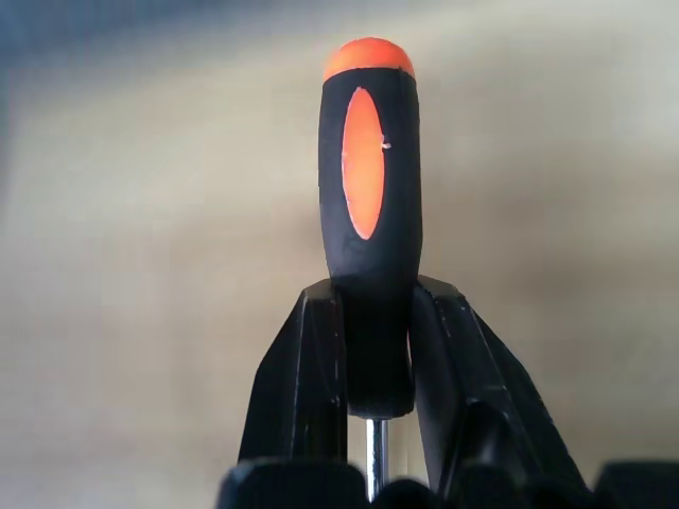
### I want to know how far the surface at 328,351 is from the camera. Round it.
The surface at 328,351 sits about 7 centimeters away.

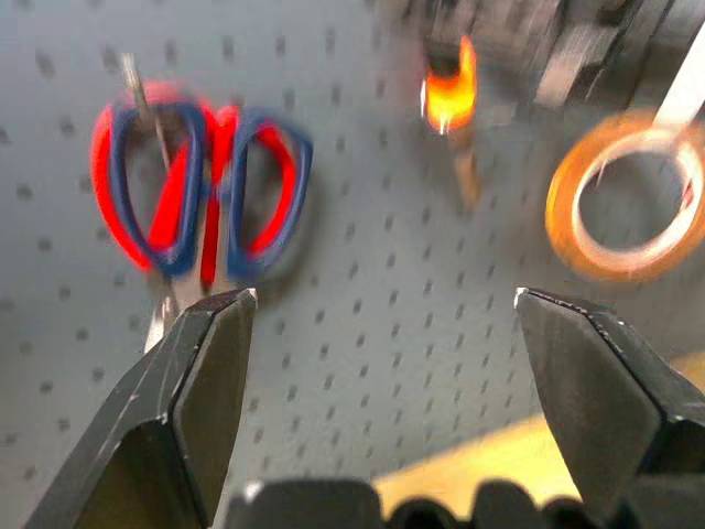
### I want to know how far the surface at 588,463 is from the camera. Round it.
The surface at 588,463 sits about 8 centimeters away.

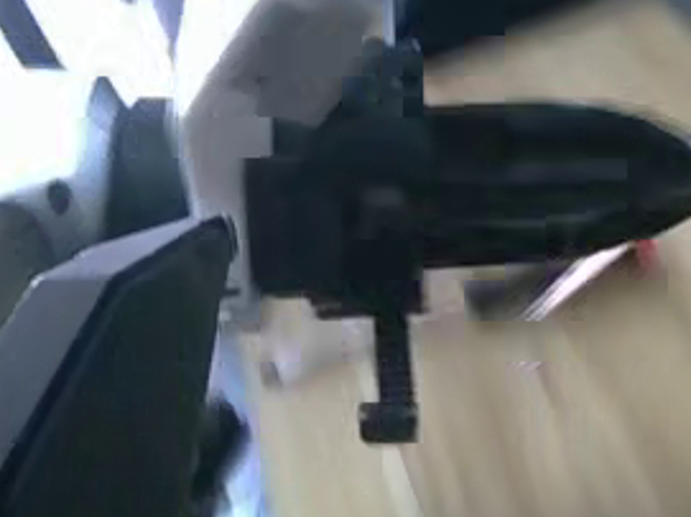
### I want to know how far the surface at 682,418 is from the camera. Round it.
The surface at 682,418 sits about 38 centimeters away.

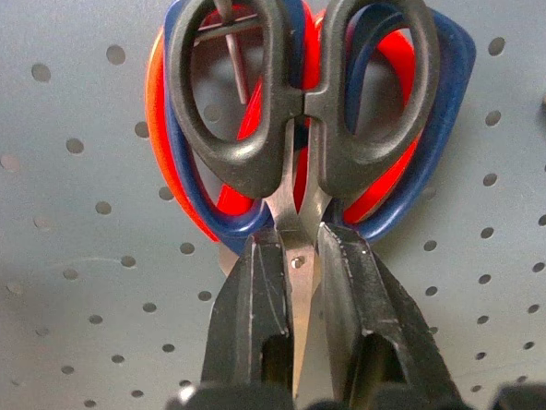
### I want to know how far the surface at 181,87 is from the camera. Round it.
The surface at 181,87 sits about 9 centimeters away.

